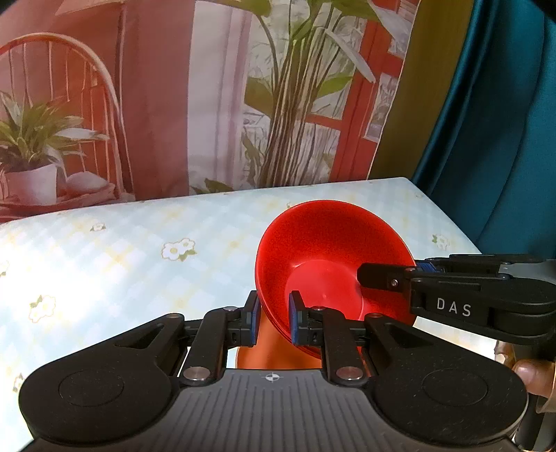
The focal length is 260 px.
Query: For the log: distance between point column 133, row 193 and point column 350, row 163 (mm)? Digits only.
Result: 440
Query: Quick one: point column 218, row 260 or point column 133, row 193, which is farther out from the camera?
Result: point column 133, row 193
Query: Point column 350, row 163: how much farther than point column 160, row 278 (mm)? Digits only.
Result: 248
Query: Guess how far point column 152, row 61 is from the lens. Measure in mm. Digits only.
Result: 292
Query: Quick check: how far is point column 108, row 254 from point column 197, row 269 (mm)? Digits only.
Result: 125
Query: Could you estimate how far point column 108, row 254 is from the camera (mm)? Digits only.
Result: 288
